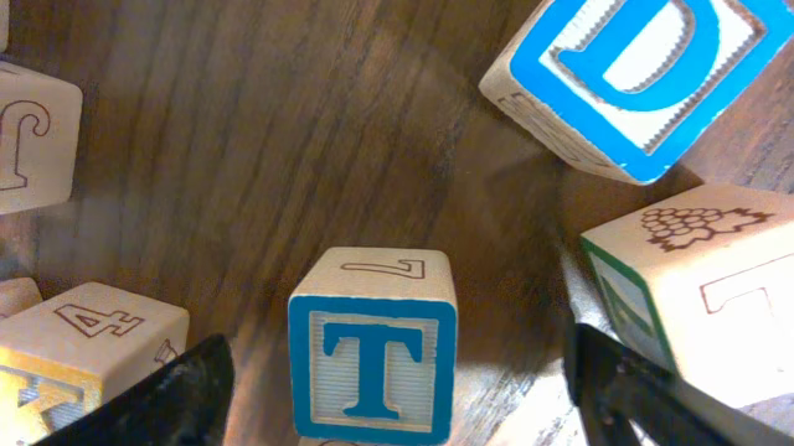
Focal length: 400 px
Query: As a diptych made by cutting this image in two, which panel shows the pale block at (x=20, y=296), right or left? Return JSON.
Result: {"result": "left"}
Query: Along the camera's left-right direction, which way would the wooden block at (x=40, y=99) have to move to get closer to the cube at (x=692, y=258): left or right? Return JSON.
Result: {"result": "right"}
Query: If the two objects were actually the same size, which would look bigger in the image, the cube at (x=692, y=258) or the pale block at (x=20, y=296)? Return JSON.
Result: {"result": "the cube"}
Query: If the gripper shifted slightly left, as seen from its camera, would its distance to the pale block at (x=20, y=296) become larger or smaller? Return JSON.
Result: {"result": "smaller"}
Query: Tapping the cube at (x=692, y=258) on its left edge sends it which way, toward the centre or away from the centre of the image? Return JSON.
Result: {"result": "away from the centre"}
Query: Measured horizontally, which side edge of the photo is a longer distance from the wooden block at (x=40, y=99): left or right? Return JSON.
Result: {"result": "right"}
